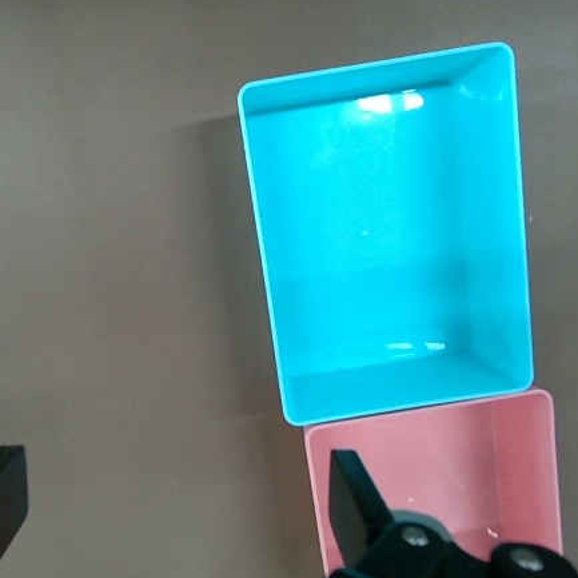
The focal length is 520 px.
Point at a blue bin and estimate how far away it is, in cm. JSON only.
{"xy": [383, 163], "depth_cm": 55.6}
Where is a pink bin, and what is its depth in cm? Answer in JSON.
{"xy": [473, 465], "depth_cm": 60.2}
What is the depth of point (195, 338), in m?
0.584
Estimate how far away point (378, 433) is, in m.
0.597
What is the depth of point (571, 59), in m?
0.538
